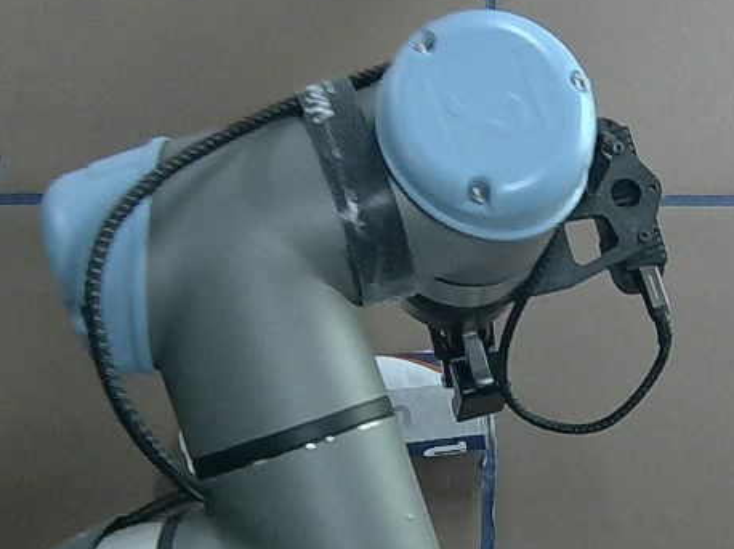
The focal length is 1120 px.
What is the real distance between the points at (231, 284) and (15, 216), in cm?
59.9
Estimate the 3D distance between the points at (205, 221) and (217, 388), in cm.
5.6
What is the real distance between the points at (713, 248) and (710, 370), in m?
0.104
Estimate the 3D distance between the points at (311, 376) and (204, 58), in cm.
64.0
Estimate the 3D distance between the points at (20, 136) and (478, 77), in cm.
66.7
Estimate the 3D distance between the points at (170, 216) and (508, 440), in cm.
47.9
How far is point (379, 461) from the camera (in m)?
0.390
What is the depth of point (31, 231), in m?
0.886
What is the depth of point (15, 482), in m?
0.815
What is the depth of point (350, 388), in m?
0.389
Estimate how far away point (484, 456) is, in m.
0.822
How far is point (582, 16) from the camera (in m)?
0.964
